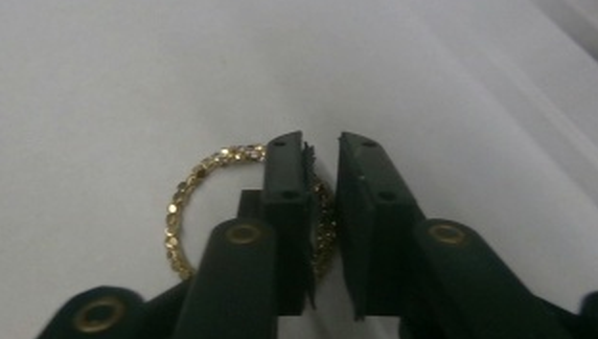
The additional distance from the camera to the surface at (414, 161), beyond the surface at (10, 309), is 0.023 m.
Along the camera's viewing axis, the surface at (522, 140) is 0.126 m out.
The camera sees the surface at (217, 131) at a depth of 0.120 m.
